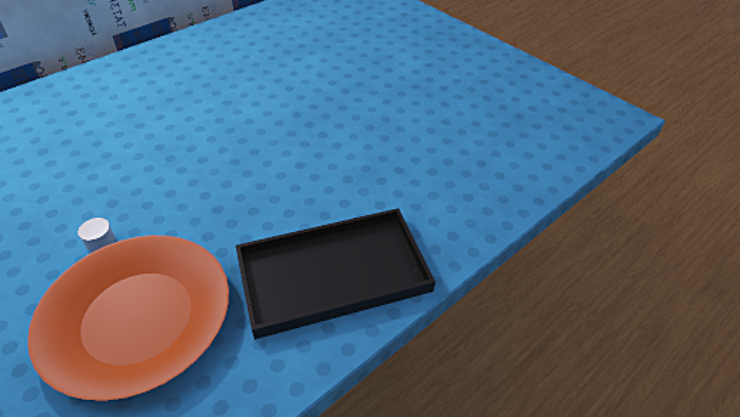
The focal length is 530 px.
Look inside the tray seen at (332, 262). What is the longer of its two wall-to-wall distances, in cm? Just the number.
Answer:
17.1
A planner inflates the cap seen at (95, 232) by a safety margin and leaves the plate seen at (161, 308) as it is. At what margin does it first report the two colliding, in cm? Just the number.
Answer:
1.3
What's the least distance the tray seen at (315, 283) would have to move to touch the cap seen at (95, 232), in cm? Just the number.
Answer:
13.6
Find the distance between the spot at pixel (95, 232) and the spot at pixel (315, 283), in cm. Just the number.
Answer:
23.7
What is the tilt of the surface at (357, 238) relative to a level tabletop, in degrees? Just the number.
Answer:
0
